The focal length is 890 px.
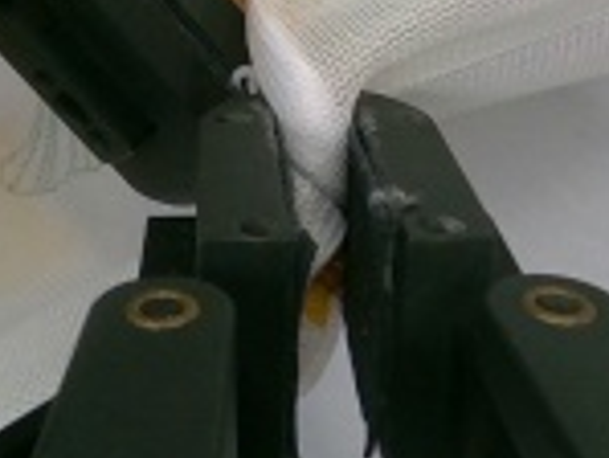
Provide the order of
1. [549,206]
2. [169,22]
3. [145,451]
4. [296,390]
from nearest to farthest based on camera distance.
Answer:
[145,451], [296,390], [169,22], [549,206]

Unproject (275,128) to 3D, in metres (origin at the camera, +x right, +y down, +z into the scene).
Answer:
(-0.003, -0.011, 0.095)

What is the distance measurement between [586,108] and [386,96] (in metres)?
0.076

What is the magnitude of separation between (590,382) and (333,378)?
9.7cm

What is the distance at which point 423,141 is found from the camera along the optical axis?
92 millimetres

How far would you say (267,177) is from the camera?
0.084m

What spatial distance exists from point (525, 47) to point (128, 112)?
0.054 metres

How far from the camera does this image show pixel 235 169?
85 mm

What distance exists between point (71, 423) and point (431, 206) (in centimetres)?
3.7

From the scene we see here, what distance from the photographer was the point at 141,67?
0.105 metres

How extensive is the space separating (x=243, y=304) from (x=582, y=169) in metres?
0.102

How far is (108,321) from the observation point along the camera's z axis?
69 millimetres

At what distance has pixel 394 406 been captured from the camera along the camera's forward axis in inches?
3.18

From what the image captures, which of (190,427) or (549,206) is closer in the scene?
(190,427)

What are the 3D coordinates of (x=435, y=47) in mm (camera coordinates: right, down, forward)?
(15, -22, 105)

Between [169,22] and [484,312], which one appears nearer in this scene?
[484,312]

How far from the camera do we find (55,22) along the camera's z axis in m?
0.114

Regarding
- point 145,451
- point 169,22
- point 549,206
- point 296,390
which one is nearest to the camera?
point 145,451

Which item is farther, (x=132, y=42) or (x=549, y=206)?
(x=549, y=206)

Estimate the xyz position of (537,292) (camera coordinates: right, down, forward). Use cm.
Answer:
(1.9, 0.5, 7.4)

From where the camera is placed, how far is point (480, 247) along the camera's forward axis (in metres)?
0.077

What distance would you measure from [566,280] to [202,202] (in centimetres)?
3.2

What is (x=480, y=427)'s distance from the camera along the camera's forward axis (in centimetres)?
7.7
